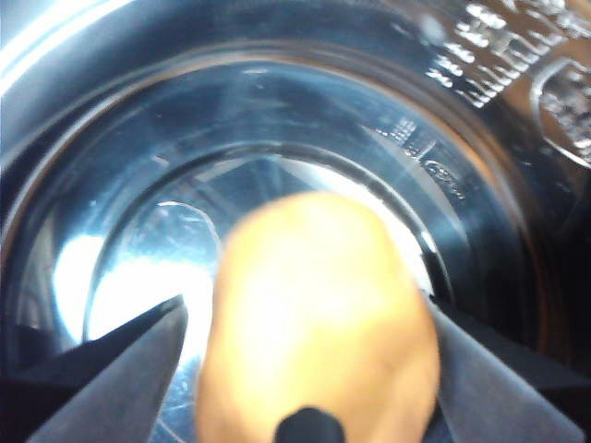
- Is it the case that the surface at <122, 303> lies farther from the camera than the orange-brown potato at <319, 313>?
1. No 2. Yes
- 2
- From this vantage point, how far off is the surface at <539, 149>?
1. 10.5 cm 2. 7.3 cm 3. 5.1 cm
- 1
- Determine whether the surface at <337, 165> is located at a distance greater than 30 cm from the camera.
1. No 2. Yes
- 1
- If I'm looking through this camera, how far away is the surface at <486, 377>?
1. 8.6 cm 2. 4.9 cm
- 1
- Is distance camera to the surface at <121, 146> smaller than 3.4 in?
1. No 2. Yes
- 1
